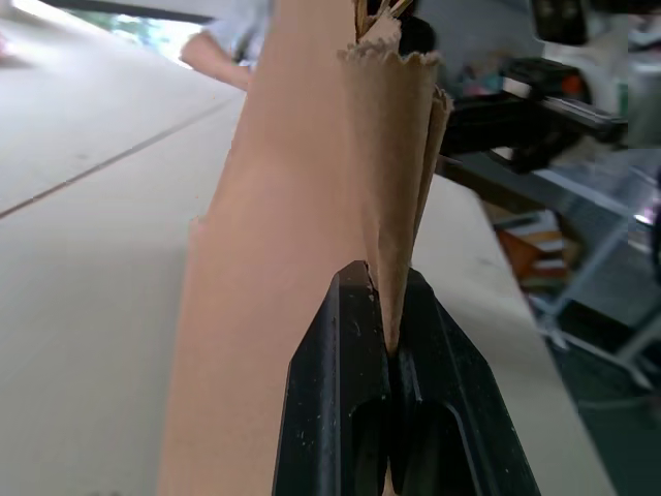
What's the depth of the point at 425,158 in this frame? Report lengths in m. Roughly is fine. 0.06 m
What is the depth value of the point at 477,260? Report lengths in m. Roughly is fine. 0.43 m
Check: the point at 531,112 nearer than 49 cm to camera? yep
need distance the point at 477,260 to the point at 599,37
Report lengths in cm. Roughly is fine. 25 cm
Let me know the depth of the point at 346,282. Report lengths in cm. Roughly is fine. 7 cm
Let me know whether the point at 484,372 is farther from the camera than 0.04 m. yep
